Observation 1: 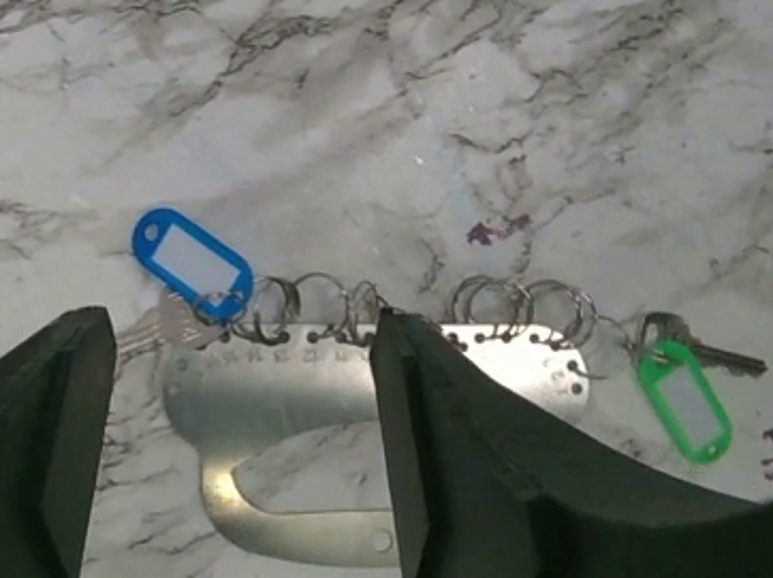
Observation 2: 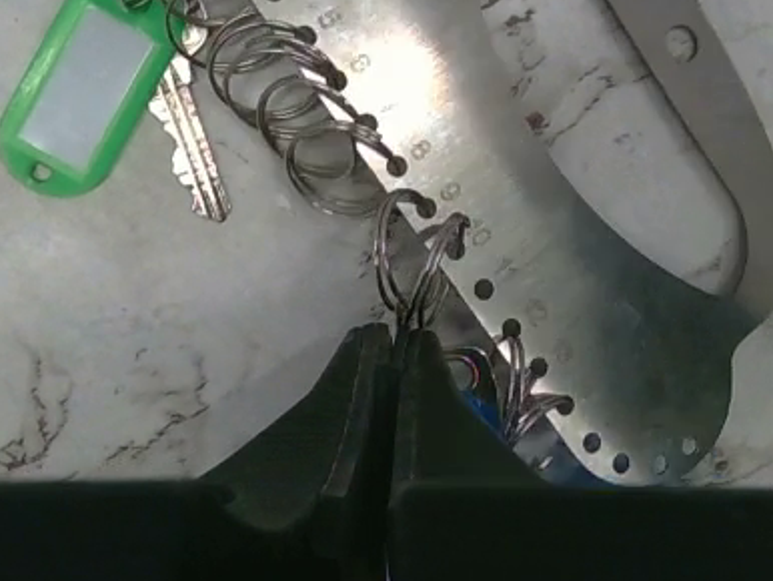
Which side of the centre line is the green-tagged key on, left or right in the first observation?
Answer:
right
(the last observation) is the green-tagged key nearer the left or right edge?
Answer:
left
